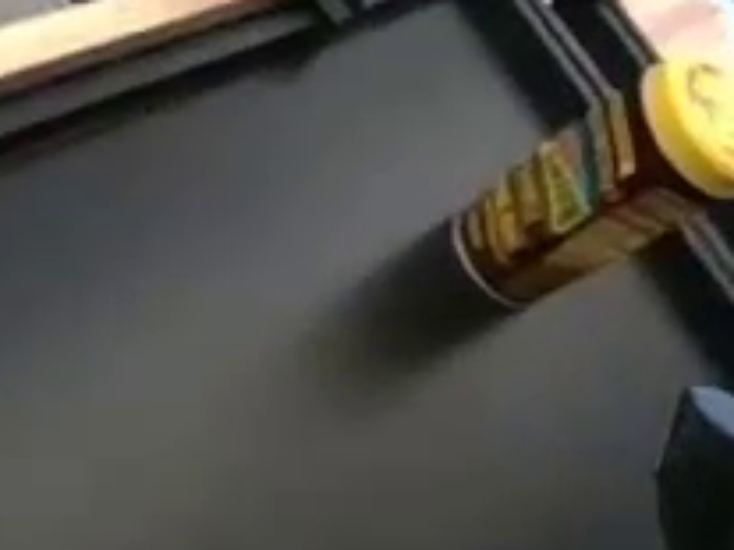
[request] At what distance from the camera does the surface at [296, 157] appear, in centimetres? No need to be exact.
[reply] 44 cm
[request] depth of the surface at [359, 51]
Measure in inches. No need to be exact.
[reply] 19 in
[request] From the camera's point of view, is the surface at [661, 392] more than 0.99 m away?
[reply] Nope
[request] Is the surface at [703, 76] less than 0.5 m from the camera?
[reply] Yep
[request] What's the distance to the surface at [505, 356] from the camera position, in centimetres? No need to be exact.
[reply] 46 cm
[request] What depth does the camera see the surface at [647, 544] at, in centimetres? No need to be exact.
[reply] 46 cm
